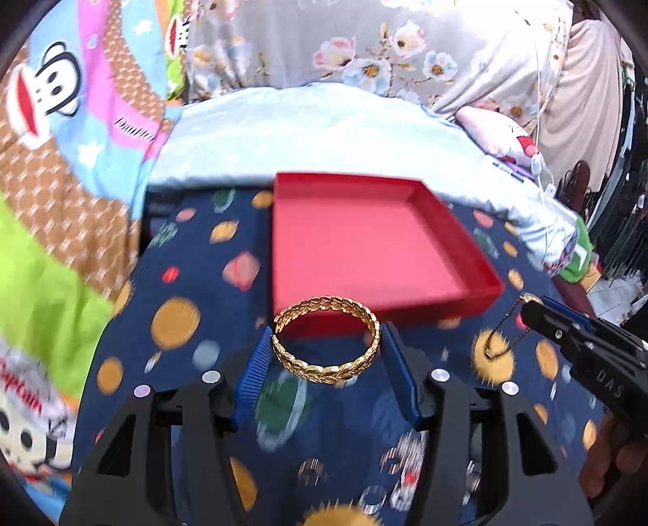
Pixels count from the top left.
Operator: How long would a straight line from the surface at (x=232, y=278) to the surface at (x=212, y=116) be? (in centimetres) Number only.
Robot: 60.8
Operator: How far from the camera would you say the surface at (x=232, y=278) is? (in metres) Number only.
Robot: 0.261
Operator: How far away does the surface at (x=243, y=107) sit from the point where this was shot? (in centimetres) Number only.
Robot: 68.5
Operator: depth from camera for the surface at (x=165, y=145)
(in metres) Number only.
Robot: 0.415
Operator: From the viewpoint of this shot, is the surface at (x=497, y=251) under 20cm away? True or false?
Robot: False
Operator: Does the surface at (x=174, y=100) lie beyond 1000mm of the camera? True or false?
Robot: False
